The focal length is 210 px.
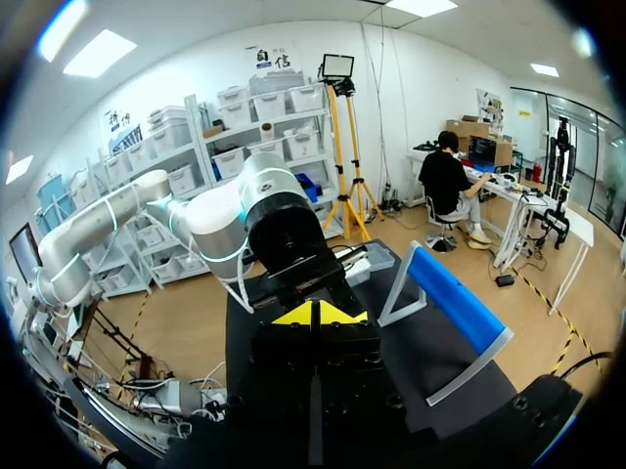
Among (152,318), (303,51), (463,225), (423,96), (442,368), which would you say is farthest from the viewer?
(423,96)

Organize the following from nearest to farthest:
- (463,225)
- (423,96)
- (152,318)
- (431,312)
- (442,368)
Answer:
(442,368), (431,312), (152,318), (463,225), (423,96)

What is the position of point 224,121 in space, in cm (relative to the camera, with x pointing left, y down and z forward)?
(80.5, -93.0, 149.6)

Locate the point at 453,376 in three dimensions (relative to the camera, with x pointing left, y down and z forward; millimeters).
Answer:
(-341, 372, 328)

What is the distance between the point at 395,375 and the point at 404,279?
9.93 inches

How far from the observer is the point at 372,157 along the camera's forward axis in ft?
8.116

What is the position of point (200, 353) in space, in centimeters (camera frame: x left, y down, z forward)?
(93.0, 99.4, 122.5)

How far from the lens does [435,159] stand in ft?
4.934

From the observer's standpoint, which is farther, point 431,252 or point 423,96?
point 423,96

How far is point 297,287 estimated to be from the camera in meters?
0.196

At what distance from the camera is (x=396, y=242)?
2099 mm

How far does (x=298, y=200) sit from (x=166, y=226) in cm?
47.2

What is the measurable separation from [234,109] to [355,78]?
1.479 metres

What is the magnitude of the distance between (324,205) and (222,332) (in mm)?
1719

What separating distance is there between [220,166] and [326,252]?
5.682 ft

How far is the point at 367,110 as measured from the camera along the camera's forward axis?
2.181m

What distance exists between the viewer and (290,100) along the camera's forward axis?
5.173ft

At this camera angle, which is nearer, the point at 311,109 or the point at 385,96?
the point at 311,109

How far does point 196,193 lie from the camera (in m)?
1.639

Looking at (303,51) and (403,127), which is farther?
(403,127)

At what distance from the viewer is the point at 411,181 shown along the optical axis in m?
2.751

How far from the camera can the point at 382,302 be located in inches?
23.93

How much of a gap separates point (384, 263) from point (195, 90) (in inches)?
94.74
